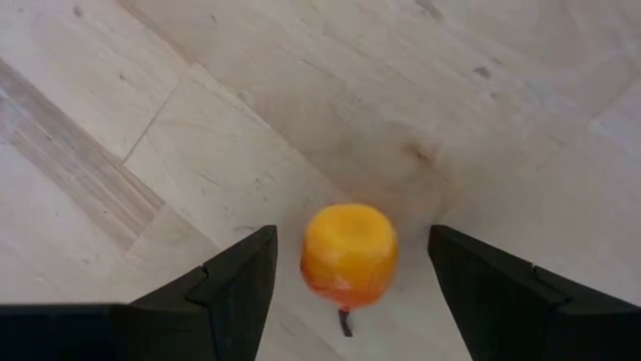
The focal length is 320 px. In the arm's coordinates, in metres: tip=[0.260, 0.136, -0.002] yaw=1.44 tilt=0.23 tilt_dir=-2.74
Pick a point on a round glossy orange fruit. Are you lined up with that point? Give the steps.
Round glossy orange fruit: pixel (348, 261)
Going straight down, the gripper lands at: (352, 235)
Gap right in the picture ≈ -0.001 m
Gap up in the picture ≈ -0.003 m
Picture right, in the arm's axes = (cos(yaw), sin(yaw)) = (cos(1.44), sin(1.44)) = (0.130, 0.991)
Picture up, in the arm's axes = (-sin(yaw), cos(yaw)) = (-0.991, 0.130)
Move = gap right * picture right + gap up * picture up = -0.001 * (0.130, 0.991) + (-0.003) * (-0.991, 0.130) = (0.003, -0.001) m
Target = tip + move = (0.260, 0.136) + (0.003, -0.001) = (0.263, 0.135) m
Distance to move = sqrt(0.003^2 + (-0.001)^2) = 0.003 m
Lined up (within 0.02 m)? 0.003 < 0.02, so yes
